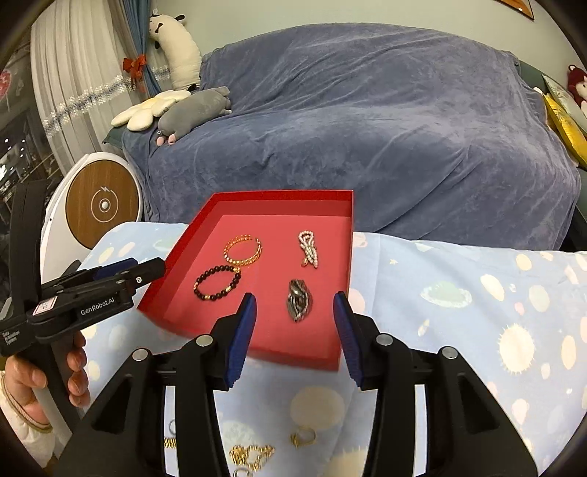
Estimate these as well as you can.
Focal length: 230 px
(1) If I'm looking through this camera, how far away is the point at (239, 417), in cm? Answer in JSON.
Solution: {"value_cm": 16.6}
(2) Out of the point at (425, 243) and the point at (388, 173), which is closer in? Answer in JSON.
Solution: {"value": "point at (425, 243)"}
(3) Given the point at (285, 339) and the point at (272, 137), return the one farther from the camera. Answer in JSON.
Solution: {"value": "point at (272, 137)"}
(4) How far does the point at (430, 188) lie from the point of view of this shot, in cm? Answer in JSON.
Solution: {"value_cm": 60.6}
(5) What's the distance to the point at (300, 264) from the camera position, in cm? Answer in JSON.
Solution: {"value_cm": 29.9}
